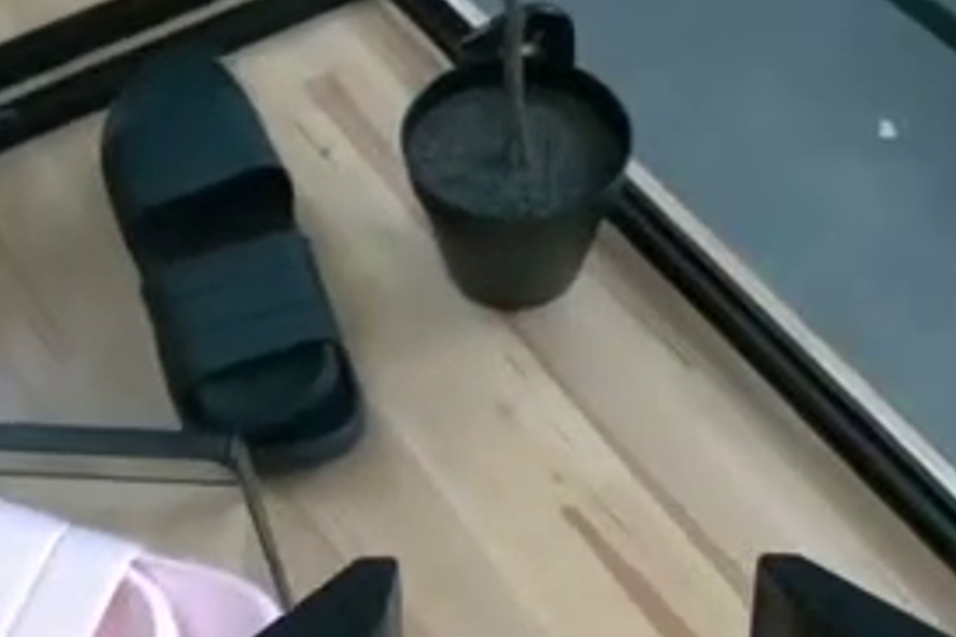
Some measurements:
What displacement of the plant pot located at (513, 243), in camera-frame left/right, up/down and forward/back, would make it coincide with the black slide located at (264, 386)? left: 126 mm, down: 74 mm, back: 10 mm
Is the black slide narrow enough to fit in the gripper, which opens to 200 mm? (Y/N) Y
